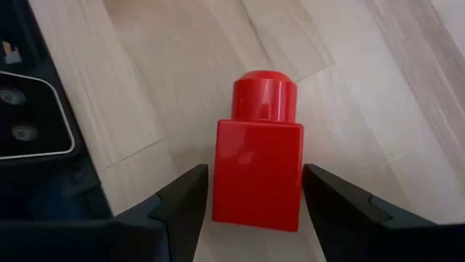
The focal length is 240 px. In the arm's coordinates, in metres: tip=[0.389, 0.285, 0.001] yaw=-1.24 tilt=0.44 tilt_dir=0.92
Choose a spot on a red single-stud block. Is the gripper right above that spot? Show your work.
Red single-stud block: at (259, 164)
Spot straight below the gripper: (256, 172)
Error right in the picture ≈ 0.005 m
Error up in the picture ≈ 0.008 m
Picture right, in the arm's axes = (cos(yaw), sin(yaw)) = (cos(-1.24), sin(-1.24)) = (0.325, -0.946)
Picture up, in the arm's axes = (-sin(yaw), cos(yaw)) = (0.946, 0.325)
Move = error right × picture right + error up × picture up = 0.005 × (0.325, -0.946) + 0.008 × (0.946, 0.325) = (0.009, -0.002) m
Goal = tip + move = (0.389, 0.285) + (0.009, -0.002) = (0.398, 0.283) m
Distance to move = √(0.009² + (-0.002)²) = 0.009 m
Lined up (within 0.02 m)? 0.009 < 0.02, so yes
